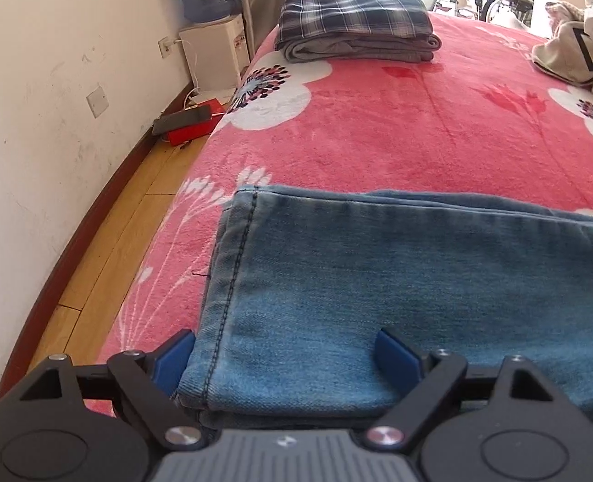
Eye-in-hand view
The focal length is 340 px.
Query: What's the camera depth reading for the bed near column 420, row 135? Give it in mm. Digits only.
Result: 310
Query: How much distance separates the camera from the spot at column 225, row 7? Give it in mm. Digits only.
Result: 1306
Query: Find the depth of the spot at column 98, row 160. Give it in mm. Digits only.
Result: 1006
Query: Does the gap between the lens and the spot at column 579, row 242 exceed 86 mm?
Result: Yes
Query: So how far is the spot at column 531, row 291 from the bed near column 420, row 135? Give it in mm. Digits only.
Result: 200
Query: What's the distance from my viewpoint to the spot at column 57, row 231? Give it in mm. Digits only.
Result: 850
